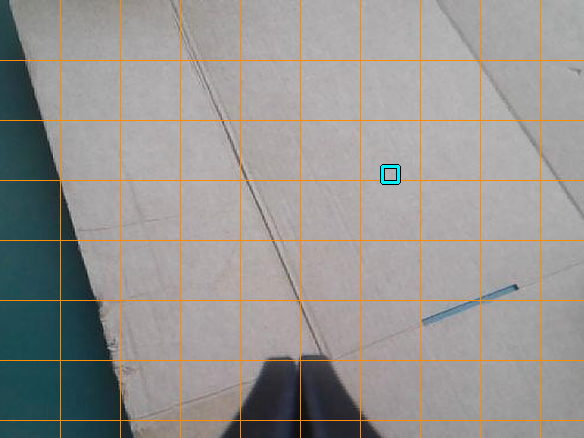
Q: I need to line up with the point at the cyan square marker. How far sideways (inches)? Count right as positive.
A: +2.3
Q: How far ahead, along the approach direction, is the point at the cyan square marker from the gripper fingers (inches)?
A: 9.1
